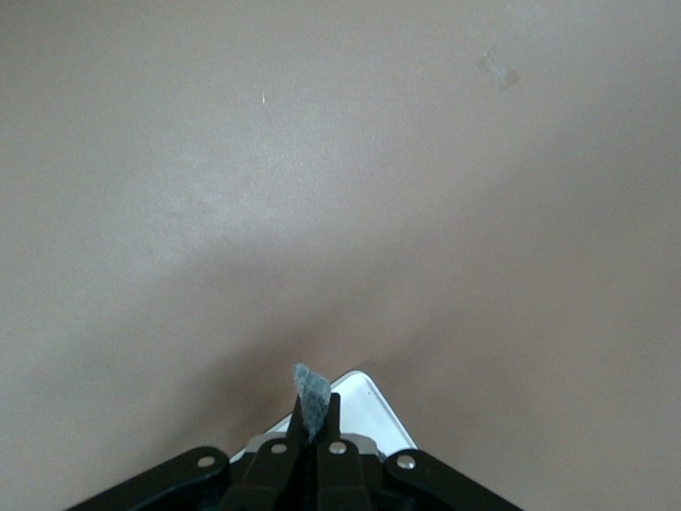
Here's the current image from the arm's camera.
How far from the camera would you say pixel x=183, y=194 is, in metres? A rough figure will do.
approx. 0.24 metres
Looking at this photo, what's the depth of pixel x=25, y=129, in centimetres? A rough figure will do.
approx. 22 centimetres
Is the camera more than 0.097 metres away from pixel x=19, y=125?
yes
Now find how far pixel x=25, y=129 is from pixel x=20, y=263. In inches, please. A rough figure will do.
approx. 3 inches
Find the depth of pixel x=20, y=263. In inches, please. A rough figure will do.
approx. 9 inches
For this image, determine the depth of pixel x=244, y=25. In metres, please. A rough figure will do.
approx. 0.24 metres
